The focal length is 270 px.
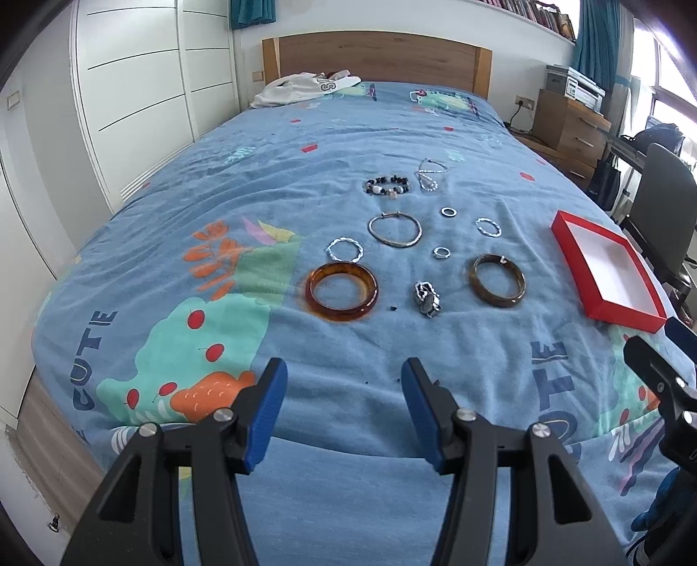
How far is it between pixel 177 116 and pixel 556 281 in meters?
1.632

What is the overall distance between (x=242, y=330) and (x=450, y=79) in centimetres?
194.7

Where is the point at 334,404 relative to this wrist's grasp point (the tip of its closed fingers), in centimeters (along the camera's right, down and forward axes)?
(-0.7, 5.0, 6.0)

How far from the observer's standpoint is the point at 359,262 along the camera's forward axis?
0.302 meters

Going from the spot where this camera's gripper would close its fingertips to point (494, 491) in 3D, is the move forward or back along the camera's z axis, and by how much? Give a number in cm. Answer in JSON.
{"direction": "back", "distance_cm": 8.8}

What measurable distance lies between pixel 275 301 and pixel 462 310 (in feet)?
0.628

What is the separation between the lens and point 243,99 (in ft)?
5.107

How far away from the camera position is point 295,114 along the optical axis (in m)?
0.881

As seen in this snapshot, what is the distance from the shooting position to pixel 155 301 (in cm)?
27.0

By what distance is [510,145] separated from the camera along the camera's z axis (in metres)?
0.741

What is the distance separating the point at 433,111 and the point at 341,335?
1.249m

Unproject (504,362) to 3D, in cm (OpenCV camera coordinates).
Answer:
(14.9, 6.5, 21.1)

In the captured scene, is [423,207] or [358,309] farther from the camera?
[423,207]

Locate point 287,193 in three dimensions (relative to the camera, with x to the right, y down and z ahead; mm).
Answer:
(-90, -156, 392)

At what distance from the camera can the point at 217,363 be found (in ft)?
0.722

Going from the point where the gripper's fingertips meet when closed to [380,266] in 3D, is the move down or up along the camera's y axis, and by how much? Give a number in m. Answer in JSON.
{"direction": "up", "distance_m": 0.064}

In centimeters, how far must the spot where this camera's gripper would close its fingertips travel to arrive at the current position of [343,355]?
9.7

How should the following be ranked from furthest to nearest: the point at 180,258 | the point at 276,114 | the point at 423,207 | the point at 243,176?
the point at 276,114
the point at 243,176
the point at 423,207
the point at 180,258

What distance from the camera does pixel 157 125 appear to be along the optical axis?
0.847 meters

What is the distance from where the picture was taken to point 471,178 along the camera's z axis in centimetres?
45.4

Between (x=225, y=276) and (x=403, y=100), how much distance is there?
1348mm

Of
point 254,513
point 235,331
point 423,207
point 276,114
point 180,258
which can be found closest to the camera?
point 254,513

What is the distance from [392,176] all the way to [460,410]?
0.433 metres

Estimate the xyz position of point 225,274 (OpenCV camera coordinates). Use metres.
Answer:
(-0.141, -0.021, 0.293)

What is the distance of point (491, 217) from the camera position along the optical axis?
35.2cm

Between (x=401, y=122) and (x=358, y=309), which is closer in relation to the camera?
(x=358, y=309)
